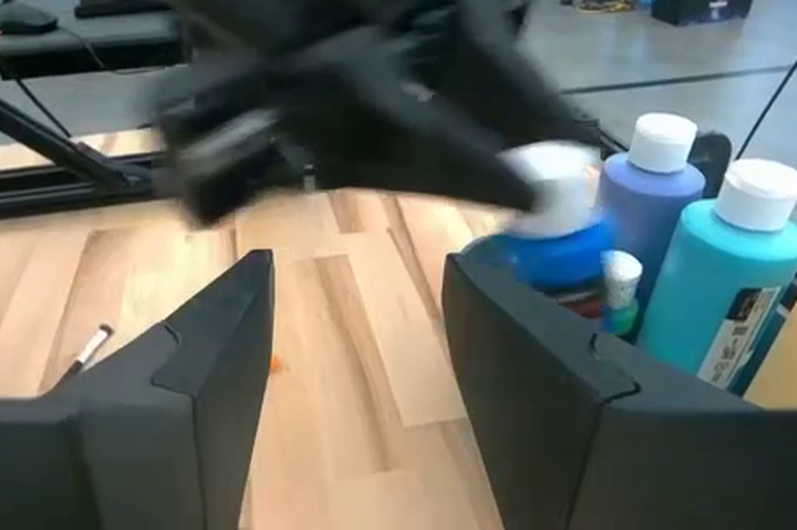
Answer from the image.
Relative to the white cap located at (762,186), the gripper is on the left.
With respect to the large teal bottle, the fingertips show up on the left side of the frame.
